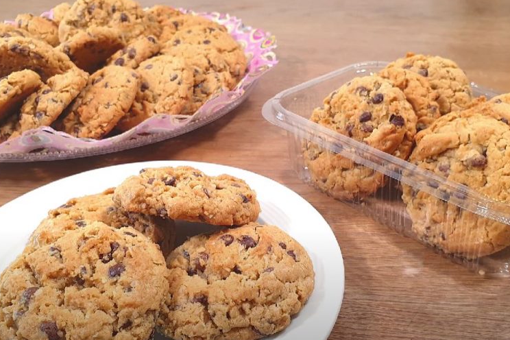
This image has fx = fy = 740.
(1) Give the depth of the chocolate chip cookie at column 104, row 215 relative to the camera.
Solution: About 15.3 inches.
